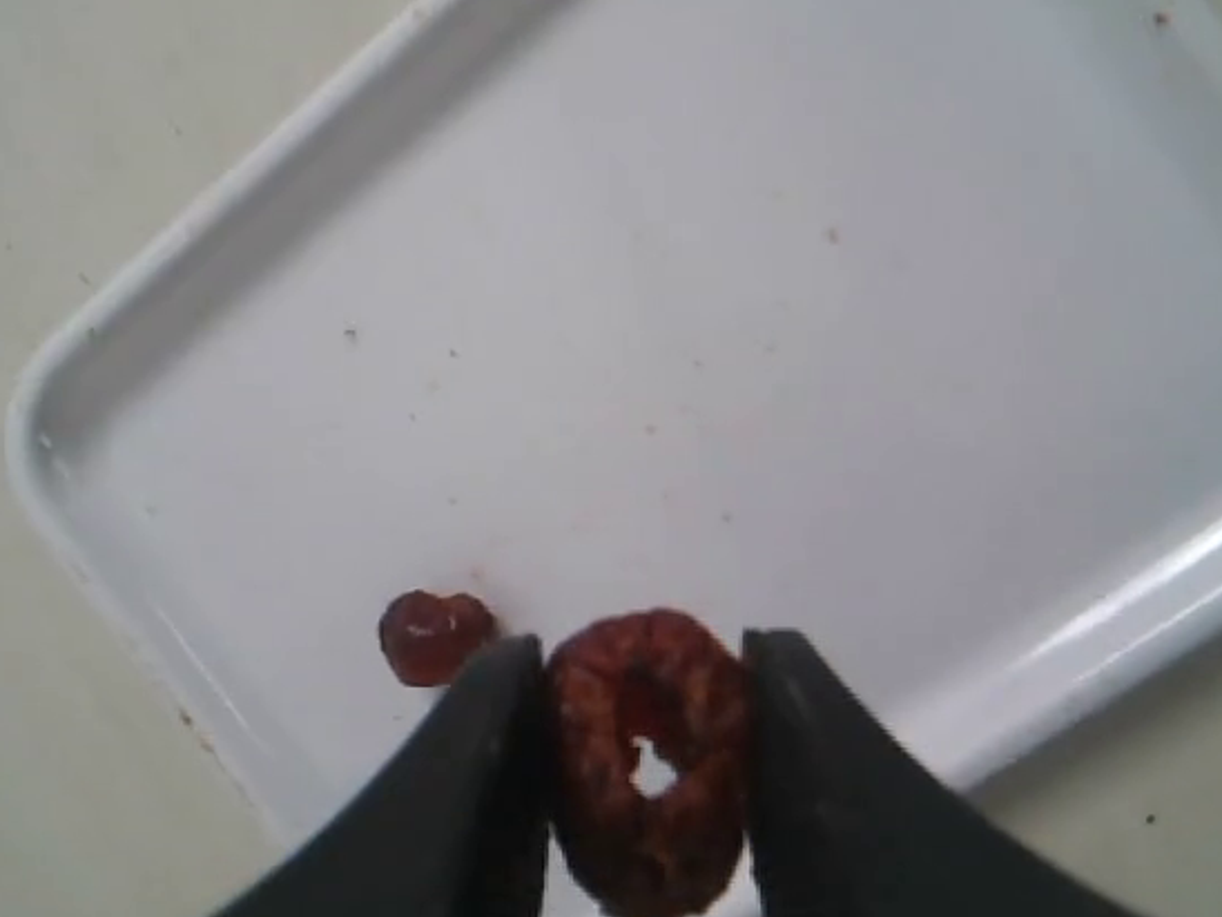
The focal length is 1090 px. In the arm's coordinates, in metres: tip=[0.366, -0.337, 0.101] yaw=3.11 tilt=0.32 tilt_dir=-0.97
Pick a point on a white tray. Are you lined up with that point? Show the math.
White tray: pixel (864, 293)
Spot straight below the gripper: (640, 715)
Error right in the image ~ 0.025 m
Error up in the image ~ 0.048 m
Image right, in the arm's axes = (cos(yaw), sin(yaw)) = (cos(3.11), sin(3.11)) = (-1.000, 0.032)
Image up, in the arm's axes = (-sin(yaw), cos(yaw)) = (-0.032, -1.000)
Move = error right * image right + error up * image up = 0.025 * (-1.000, 0.032) + 0.048 * (-0.032, -1.000) = (-0.027, -0.047) m
Goal = tip + move = (0.366, -0.337) + (-0.027, -0.047) = (0.339, -0.384) m
Length of the move = sqrt((-0.027)**2 + (-0.047)**2) = 0.054 m
Lined up (within 0.02 m)? 0.054 >= 0.02, so no
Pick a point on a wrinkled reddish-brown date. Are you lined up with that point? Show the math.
Wrinkled reddish-brown date: pixel (645, 674)
Spot straight below the gripper: (640, 715)
Error right in the image ~ 0.002 m
Error up in the image ~ 0.008 m
Image right, in the arm's axes = (cos(yaw), sin(yaw)) = (cos(3.11), sin(3.11)) = (-1.000, 0.032)
Image up, in the arm's axes = (-sin(yaw), cos(yaw)) = (-0.032, -1.000)
Move = error right * image right + error up * image up = 0.002 * (-1.000, 0.032) + 0.008 * (-0.032, -1.000) = (-0.002, -0.008) m
Goal = tip + move = (0.366, -0.337) + (-0.002, -0.008) = (0.364, -0.345) m
Length of the move = sqrt((-0.002)**2 + (-0.008)**2) = 0.008 m
Lined up (within 0.02 m)? 0.008 < 0.02, so yes
